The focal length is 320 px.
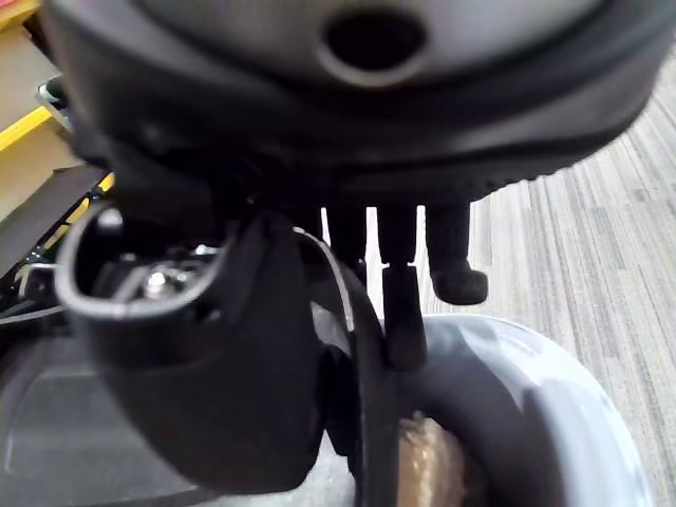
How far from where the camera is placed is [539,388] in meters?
0.112

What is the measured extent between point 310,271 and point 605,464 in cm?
10.6

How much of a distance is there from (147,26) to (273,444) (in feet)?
0.253

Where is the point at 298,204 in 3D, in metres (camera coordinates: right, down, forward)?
(-0.009, -0.010, 0.061)

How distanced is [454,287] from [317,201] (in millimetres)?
78

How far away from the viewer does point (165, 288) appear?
47mm

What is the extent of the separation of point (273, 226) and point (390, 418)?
6.4cm

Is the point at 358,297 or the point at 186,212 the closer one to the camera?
the point at 186,212

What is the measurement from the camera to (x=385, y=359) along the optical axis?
97 millimetres

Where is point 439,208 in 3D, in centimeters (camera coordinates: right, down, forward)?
(3.3, -1.8, 11.1)

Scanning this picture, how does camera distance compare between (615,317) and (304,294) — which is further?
(615,317)

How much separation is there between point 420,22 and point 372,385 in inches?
3.15

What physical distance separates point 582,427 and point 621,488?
18 millimetres

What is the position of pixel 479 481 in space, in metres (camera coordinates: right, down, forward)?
(0.053, 0.088, 0.126)

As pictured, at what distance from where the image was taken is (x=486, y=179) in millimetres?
59

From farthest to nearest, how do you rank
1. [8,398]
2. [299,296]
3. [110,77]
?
[8,398] → [299,296] → [110,77]

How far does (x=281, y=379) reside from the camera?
6.6 cm

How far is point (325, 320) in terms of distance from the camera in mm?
92

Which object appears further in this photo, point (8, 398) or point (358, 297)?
point (8, 398)

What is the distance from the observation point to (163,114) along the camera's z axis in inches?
1.85

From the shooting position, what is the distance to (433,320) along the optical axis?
13.9 centimetres

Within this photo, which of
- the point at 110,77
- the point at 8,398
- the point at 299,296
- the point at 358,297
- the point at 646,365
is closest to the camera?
the point at 110,77

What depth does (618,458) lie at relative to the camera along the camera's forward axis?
0.094m
